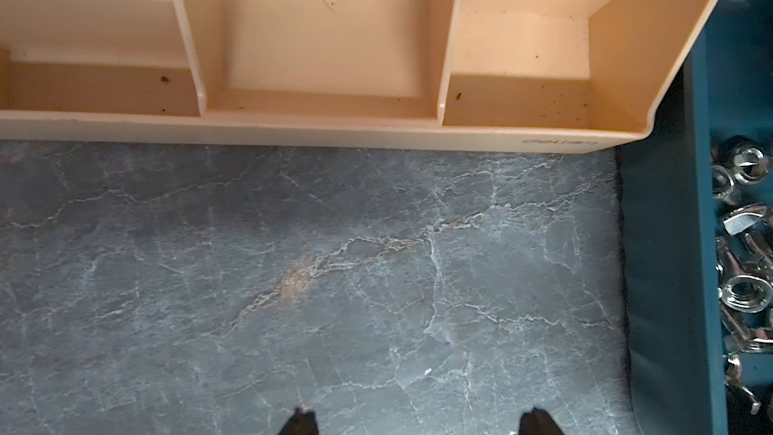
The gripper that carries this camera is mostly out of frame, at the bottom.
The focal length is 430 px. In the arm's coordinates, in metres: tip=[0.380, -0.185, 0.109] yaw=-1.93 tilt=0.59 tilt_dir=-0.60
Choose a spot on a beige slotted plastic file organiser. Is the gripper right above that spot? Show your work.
Beige slotted plastic file organiser: at (4, 36)
Where the gripper would land: (384, 331)
Error right in the picture ≈ -0.136 m
Error up in the picture ≈ 0.105 m
Picture right, in the arm's axes = (cos(yaw), sin(yaw)) = (cos(-1.93), sin(-1.93)) = (-0.352, -0.936)
Picture up, in the arm's axes = (-sin(yaw), cos(yaw)) = (0.936, -0.352)
Move = error right × picture right + error up × picture up = -0.136 × (-0.352, -0.936) + 0.105 × (0.936, -0.352) = (0.146, 0.090) m
Goal = tip + move = (0.380, -0.185) + (0.146, 0.090) = (0.526, -0.095) m
Length of the move = √(0.146² + 0.090²) = 0.172 m
Lined up (within 0.02 m)? 0.172 ≥ 0.02, so no
